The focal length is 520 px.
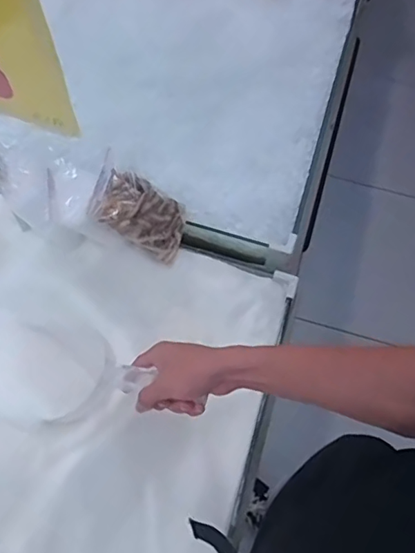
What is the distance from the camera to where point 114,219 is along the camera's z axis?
0.75 metres

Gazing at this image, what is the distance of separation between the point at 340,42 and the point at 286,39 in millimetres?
138

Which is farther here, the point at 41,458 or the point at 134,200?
the point at 134,200

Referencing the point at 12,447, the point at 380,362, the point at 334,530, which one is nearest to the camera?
the point at 334,530

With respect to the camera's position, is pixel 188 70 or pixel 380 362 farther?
pixel 188 70

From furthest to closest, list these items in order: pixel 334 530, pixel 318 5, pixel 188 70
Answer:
pixel 318 5
pixel 188 70
pixel 334 530

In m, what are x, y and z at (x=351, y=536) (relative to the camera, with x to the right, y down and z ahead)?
(0.112, 0.201, 0.414)

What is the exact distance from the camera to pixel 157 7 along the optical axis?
3.134ft

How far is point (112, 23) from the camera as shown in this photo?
92.1 centimetres

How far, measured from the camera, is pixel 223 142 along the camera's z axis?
0.94m

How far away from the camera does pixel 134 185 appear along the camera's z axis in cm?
78.2

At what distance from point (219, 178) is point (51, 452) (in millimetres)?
523

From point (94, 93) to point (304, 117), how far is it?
0.39 metres

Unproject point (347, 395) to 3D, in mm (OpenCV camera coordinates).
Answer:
(132, 112, 495)

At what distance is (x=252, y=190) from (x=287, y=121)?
0.17m

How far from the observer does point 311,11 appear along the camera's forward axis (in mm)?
1104

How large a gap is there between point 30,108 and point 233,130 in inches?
19.25

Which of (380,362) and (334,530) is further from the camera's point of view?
(380,362)

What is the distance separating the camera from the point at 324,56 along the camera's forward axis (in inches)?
40.56

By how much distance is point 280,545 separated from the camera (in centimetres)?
48.3

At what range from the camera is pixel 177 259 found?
82.8 centimetres

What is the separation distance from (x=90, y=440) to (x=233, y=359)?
243 mm

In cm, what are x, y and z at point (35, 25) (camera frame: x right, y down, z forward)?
(-14.2, -20.8, 42.2)
